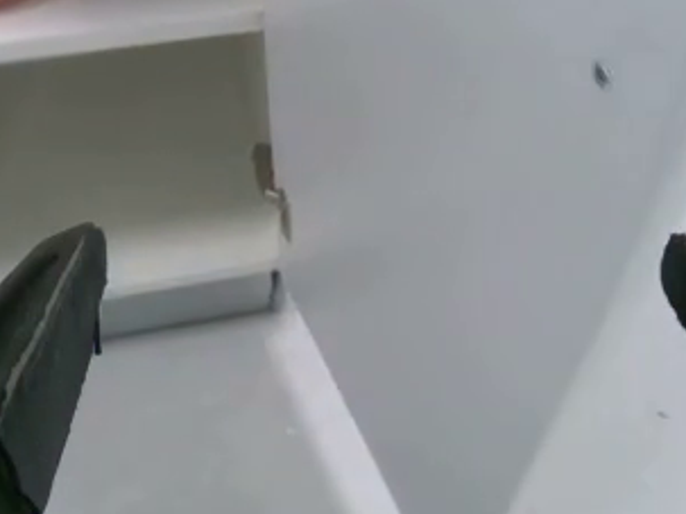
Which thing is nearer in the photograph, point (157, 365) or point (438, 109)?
point (438, 109)

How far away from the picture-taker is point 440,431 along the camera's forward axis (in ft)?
1.701

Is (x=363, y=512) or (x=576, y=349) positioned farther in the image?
(x=363, y=512)

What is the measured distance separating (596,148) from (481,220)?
0.337 ft

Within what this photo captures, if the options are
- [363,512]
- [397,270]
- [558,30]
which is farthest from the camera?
[363,512]

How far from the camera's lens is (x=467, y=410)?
46.9 cm

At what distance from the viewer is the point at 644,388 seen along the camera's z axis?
846 mm

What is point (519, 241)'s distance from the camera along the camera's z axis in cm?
35.1

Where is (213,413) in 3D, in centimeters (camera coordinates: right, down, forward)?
(-14.1, 17.2, 80.9)

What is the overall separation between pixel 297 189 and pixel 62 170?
0.344 meters

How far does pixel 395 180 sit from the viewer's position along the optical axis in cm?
45.8

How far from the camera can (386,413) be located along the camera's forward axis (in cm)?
61.3

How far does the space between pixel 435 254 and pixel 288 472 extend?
41.3cm

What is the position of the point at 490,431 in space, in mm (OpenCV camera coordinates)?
(89, 106, 446)

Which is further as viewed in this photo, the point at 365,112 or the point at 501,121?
the point at 365,112

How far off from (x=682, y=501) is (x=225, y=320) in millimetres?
537

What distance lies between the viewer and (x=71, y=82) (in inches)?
37.43

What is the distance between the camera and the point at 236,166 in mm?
850

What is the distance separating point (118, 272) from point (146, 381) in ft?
0.471

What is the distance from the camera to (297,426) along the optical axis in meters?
0.800

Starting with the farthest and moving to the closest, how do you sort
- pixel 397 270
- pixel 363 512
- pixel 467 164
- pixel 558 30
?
1. pixel 363 512
2. pixel 397 270
3. pixel 467 164
4. pixel 558 30

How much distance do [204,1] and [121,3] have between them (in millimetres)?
67

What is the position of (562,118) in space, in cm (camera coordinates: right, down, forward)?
(8.6, -5.4, 29.4)
